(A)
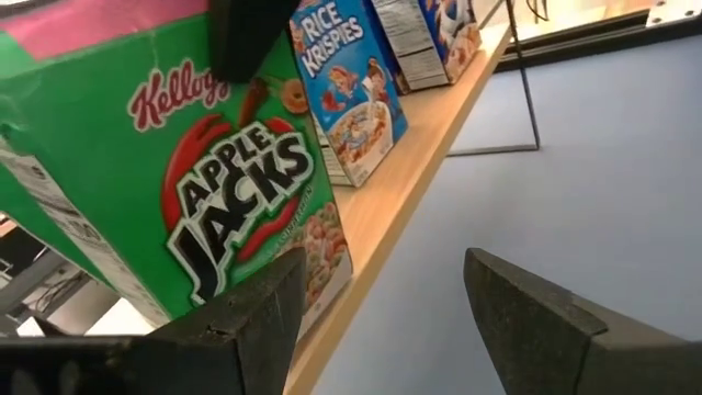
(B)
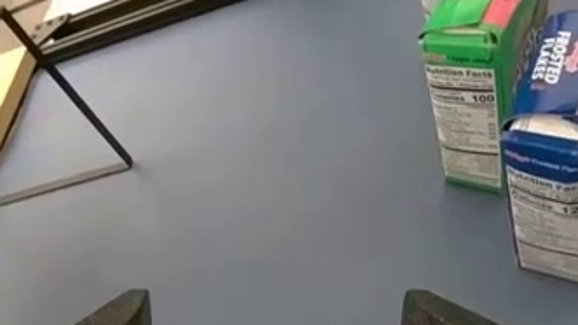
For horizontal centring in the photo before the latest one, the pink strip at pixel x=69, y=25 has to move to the right.
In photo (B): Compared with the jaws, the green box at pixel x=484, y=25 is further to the right in the image.
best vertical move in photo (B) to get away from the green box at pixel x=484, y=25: down
